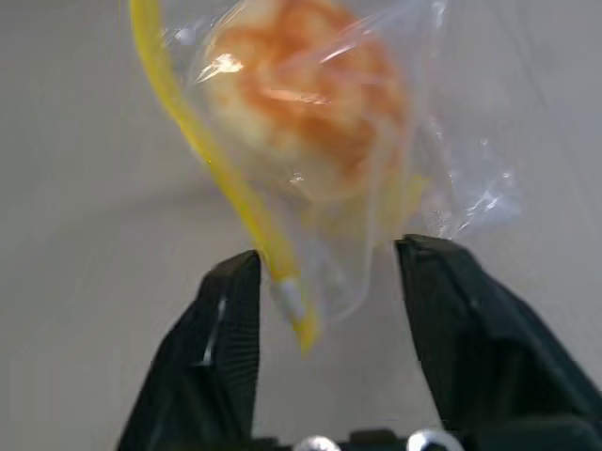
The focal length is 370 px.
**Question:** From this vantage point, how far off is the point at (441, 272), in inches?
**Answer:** 2.9 inches or so.

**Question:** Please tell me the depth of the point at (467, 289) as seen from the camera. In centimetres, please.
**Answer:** Around 6.7 centimetres.

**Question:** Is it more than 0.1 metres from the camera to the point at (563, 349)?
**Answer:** No.

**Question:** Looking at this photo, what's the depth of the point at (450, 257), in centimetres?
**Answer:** It's about 7.5 centimetres away.

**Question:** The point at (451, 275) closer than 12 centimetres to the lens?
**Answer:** Yes.

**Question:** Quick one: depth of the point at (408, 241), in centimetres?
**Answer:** 9.0 centimetres, roughly.

